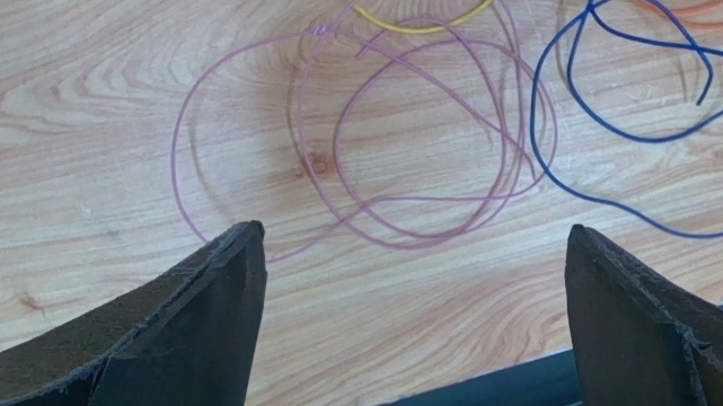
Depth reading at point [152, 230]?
approximately 31.5 cm
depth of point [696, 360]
approximately 8.0 cm
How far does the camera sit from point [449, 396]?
approximately 34.9 cm
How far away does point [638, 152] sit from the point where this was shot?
approximately 32.5 cm
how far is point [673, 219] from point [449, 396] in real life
approximately 13.4 cm
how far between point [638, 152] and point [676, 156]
approximately 1.9 cm
